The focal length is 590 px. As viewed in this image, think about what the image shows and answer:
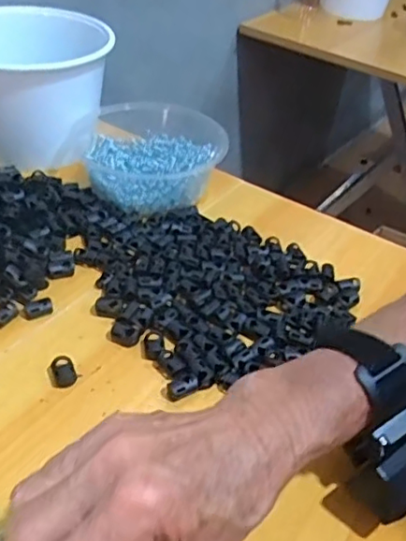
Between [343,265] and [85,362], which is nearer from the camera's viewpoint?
[85,362]

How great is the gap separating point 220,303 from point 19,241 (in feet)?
0.572

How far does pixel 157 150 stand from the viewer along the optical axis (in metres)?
0.603

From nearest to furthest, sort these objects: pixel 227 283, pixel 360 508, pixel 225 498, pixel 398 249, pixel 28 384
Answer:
pixel 225 498 → pixel 360 508 → pixel 28 384 → pixel 227 283 → pixel 398 249

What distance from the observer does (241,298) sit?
0.456 m

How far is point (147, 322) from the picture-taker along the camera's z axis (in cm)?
43.4

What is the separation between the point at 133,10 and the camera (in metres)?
0.859

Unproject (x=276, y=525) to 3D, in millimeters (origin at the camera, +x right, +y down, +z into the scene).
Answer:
(41, 142, 328)

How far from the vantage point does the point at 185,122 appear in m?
0.608

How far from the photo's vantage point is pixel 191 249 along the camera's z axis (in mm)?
504

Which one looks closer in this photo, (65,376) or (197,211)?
(65,376)

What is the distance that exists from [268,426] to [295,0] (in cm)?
105.8

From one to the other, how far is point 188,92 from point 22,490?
0.918 m

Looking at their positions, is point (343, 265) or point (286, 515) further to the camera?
point (343, 265)

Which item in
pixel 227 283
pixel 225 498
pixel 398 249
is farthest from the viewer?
pixel 398 249

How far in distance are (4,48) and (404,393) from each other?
0.466 m

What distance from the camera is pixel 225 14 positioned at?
100.2 cm

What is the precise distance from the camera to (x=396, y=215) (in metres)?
1.547

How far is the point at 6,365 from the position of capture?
40.6cm

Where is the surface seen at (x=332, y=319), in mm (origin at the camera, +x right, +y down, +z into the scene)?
(98, 37, 445)

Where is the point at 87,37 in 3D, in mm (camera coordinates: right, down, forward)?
(-114, -230, 598)

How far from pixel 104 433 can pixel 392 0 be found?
110.8 centimetres
